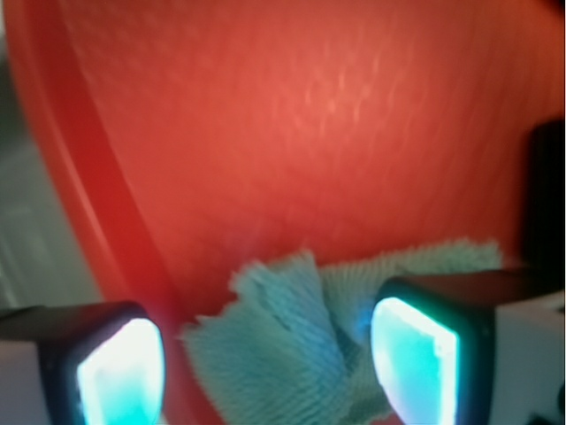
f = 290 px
depth of pixel 302,87
=> ~9.8 centimetres
depth of pixel 31,159
=> ~11.6 centimetres
depth of pixel 489,164
=> ~9.4 centimetres
depth of pixel 109,141
=> ~10.9 centimetres
depth of pixel 89,83
=> ~10.7 centimetres
depth of pixel 295,227
=> ~10.4 centimetres
Compute the depth of pixel 306,48 in camera coordinates.
=> ~9.7 centimetres
Any idea how far pixel 89,83 is from pixel 489,164?
=> ~14.8 centimetres
